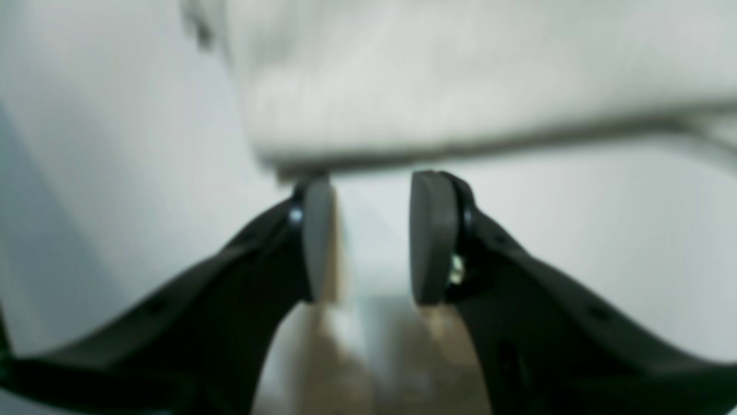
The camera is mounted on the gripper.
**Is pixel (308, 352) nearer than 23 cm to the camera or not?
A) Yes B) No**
A

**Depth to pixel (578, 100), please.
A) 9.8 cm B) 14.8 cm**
A

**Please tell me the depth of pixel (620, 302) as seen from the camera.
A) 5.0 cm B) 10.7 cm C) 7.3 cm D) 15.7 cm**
B

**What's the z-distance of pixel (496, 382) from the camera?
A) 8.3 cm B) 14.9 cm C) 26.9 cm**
A

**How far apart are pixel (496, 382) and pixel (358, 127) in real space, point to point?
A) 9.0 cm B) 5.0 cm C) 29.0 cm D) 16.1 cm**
A

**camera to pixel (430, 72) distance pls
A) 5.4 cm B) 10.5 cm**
B

